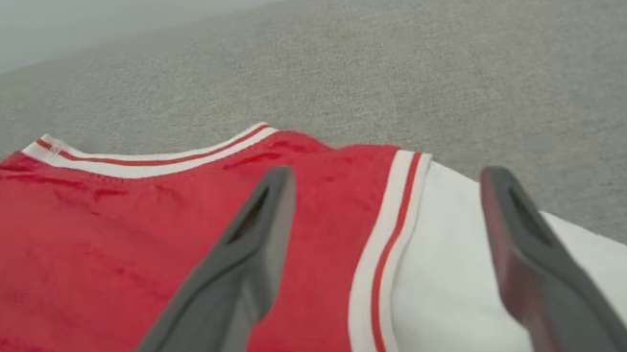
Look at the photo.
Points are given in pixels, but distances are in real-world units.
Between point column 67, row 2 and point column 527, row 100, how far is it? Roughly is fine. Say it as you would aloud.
Five hundred sixty-one millimetres
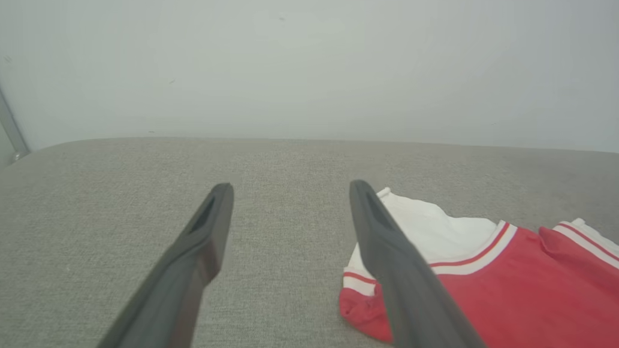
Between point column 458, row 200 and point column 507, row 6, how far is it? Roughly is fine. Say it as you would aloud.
Four hundred thirty-seven millimetres
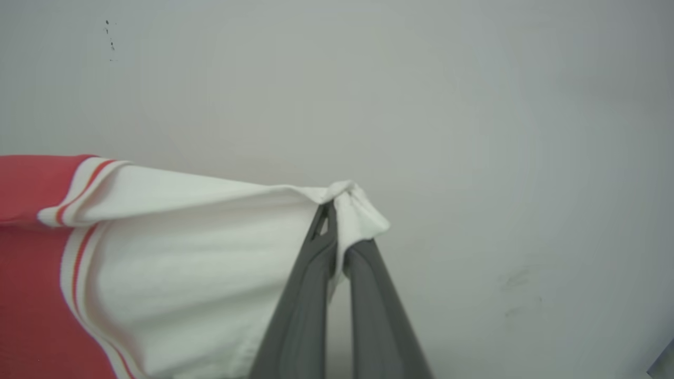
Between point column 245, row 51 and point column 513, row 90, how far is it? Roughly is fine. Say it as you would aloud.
Three hundred eighty-six millimetres
